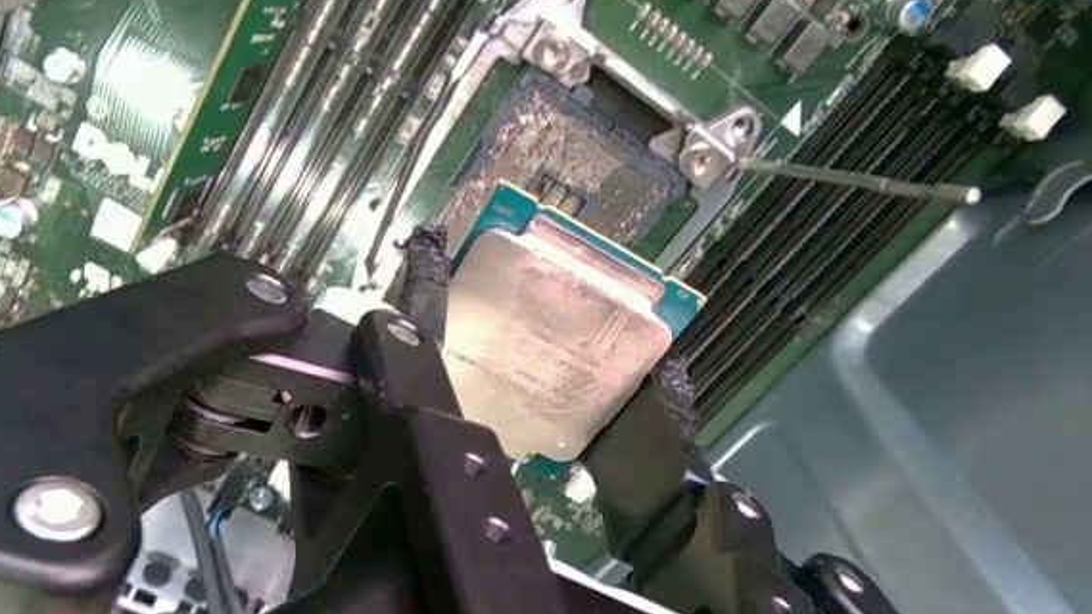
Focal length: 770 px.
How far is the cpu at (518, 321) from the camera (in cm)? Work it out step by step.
Actual size ≈ 4.2 cm
Edges: (449, 281), (635, 390)
Size in the image = sqrt((635 - 449)^2 + (390 - 281)^2) = 216 px
Depth = focal length * actual size / size in the image = 770 * 4.2 / 216 = 15.0 cm
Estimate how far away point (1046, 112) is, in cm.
17.2
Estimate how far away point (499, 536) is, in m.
0.08
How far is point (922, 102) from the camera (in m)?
0.18
